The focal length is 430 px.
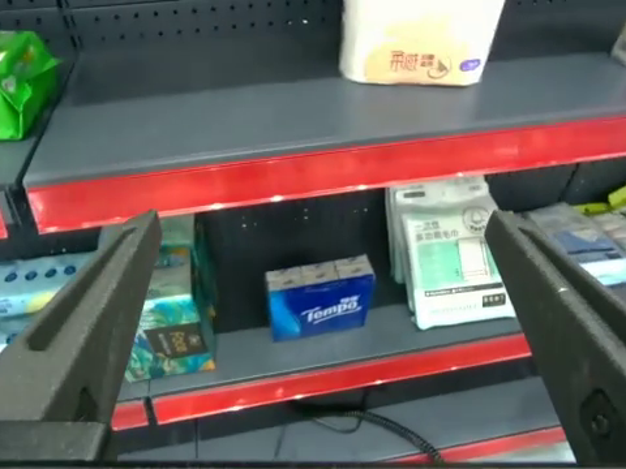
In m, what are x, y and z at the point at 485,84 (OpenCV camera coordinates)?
(0.174, -0.152, 0.442)

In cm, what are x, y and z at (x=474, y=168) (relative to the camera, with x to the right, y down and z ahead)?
(14.5, -5.9, 39.5)

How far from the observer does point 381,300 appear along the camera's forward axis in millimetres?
753

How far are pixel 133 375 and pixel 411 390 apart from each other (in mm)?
668

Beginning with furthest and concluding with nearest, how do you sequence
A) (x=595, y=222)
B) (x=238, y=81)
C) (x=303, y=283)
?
(x=595, y=222)
(x=303, y=283)
(x=238, y=81)

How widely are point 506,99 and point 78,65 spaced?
505 millimetres

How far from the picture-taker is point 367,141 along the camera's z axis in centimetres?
37.2

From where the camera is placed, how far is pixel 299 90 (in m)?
0.450

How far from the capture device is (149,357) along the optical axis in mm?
614

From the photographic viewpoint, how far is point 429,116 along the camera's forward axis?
0.399m

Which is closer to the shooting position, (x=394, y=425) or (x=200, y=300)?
(x=200, y=300)

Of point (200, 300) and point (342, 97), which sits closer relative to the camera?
point (342, 97)

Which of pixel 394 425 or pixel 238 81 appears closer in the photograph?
pixel 238 81

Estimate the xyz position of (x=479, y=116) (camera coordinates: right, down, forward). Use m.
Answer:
(0.149, -0.106, 0.394)

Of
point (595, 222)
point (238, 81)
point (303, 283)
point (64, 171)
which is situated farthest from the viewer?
point (595, 222)

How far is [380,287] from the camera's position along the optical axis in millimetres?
775

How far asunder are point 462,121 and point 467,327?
1.421 feet

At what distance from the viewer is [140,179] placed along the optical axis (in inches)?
14.01

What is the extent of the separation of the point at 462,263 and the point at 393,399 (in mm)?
458

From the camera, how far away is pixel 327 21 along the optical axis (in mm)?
611

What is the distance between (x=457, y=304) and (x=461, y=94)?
386 mm

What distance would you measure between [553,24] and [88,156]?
1.932ft

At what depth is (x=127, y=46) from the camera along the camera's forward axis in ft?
1.883
